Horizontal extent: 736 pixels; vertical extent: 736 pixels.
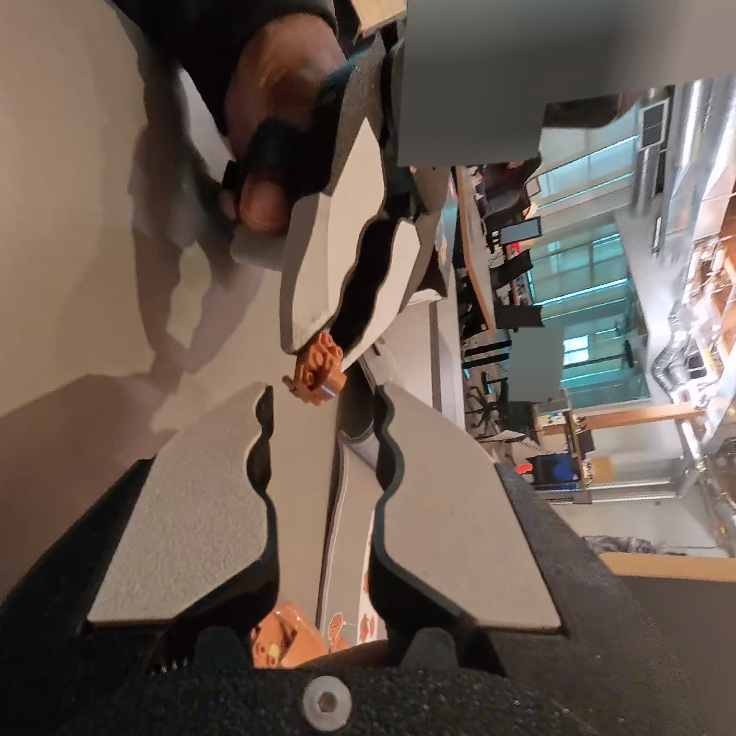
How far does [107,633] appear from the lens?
0.171 feet

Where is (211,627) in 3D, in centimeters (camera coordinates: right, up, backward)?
(-2.5, -4.1, -5.9)

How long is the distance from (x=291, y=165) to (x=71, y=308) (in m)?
0.102

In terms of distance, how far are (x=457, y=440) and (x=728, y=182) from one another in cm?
644.0

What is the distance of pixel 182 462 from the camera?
8.6cm

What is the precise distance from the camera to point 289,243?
156mm

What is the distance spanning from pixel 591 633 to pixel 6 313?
182mm

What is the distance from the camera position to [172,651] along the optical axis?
0.056m

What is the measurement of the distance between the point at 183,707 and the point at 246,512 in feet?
0.115

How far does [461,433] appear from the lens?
0.347 feet

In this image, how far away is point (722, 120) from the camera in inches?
185.13

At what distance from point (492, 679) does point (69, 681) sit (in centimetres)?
5.5

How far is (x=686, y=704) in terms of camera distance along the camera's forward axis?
5.4 centimetres

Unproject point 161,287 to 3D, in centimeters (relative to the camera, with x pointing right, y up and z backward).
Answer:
(-10.2, 3.9, -19.9)

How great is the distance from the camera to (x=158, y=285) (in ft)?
0.649

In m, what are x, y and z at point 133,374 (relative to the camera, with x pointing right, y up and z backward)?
(-0.103, -0.003, -0.172)

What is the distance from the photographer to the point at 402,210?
209 millimetres
